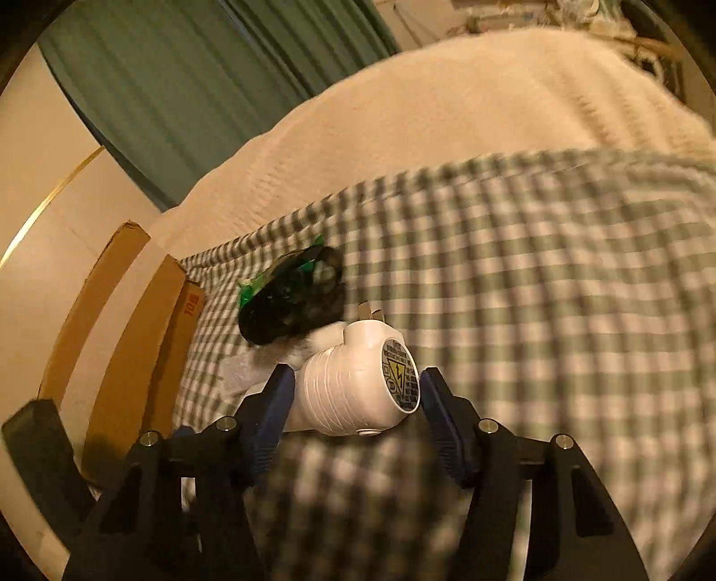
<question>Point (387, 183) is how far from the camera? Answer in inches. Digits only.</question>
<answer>7.8</answer>
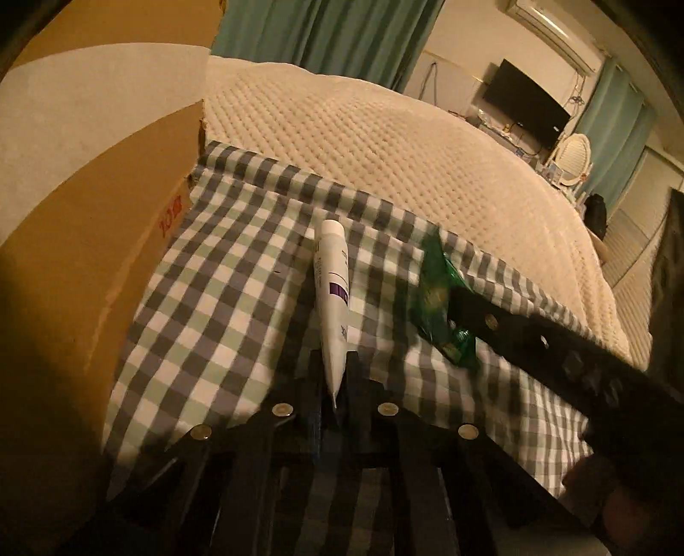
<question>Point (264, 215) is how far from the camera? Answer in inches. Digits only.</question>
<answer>5.8</answer>
